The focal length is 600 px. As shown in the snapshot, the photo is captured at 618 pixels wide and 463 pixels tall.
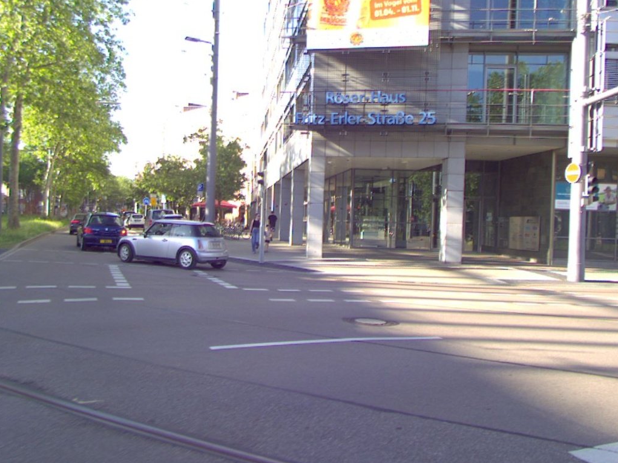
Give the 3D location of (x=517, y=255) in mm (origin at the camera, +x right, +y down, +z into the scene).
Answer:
(9000, 995, 26941)

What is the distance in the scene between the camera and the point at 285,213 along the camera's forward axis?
35.7 metres

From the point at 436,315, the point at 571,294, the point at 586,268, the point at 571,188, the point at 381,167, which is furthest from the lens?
the point at 381,167

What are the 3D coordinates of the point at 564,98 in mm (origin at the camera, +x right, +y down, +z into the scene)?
(9762, -4925, 23931)

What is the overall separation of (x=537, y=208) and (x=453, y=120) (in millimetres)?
5568

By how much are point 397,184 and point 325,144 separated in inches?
311

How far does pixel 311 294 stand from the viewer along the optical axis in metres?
12.2

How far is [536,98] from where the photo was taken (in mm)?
25959

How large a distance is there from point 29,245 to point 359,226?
17263 mm

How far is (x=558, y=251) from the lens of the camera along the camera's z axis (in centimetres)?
2421

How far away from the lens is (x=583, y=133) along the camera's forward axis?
19.3m

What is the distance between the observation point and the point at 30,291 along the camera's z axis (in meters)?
10.5

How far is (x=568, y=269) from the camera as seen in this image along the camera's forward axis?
22015 millimetres

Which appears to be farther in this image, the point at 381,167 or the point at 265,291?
the point at 381,167

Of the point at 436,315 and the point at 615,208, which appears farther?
the point at 615,208

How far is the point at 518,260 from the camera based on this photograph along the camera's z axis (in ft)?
81.9

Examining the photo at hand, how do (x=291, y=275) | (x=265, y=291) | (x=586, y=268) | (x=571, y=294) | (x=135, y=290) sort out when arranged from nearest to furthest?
(x=135, y=290) → (x=265, y=291) → (x=571, y=294) → (x=291, y=275) → (x=586, y=268)

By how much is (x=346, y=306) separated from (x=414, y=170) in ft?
64.1

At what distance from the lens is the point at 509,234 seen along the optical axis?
90.5ft

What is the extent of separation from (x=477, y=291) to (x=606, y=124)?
10934mm

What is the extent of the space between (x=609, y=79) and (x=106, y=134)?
44218 millimetres

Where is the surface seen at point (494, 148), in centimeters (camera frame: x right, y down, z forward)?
(746, -323, 2495)
